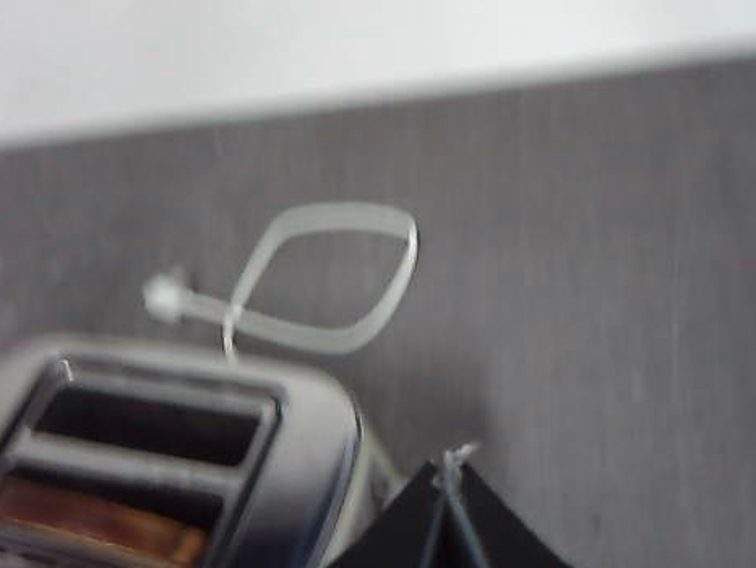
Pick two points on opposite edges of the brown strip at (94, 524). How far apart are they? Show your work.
True size ≈ 2.7 cm
Edge pixels: (87, 548), (103, 499)
Size in the image = √((103 - 87)² + (548 - 499)²) = 52 px
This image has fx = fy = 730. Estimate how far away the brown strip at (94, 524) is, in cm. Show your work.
Depth = focal length · true size / size in the image = 730 · 2.7 / 52 = 37.9 cm
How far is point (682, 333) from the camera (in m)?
0.602
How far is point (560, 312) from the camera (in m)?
0.632
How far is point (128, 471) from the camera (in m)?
0.398
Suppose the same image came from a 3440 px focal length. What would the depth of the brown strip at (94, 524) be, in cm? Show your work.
Depth = focal length · true size / size in the image = 3440 · 2.7 / 52 = 178.6 cm
